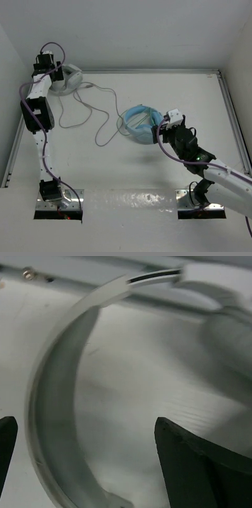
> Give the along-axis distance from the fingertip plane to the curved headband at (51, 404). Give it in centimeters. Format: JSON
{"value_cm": 3.7}
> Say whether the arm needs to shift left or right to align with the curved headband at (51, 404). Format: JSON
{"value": "left"}
